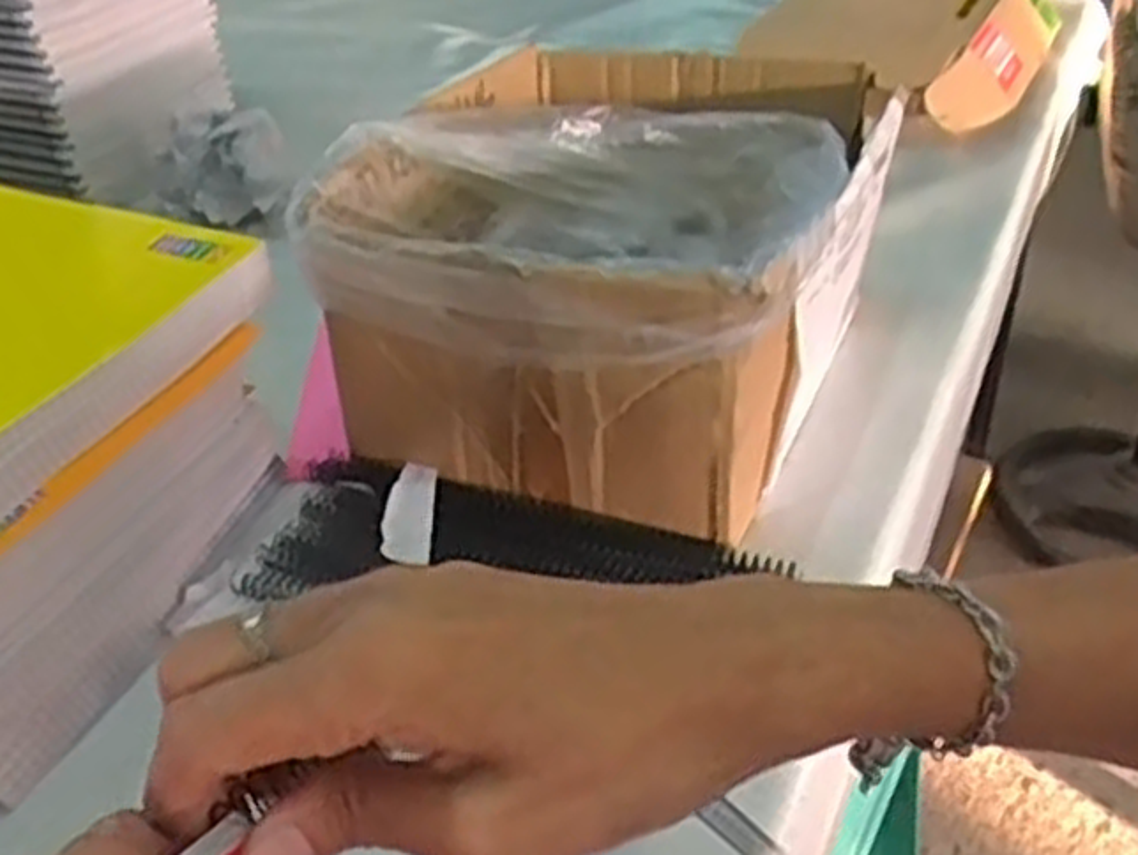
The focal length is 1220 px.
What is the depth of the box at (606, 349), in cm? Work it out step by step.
Endpoints: (302, 238), (872, 238)
Actual size ≈ 32.4 cm
Size in the image = 872 − 302 = 570 px
Depth = focal length × actual size / size in the image = 1220 × 32.4 / 570 = 69.3 cm
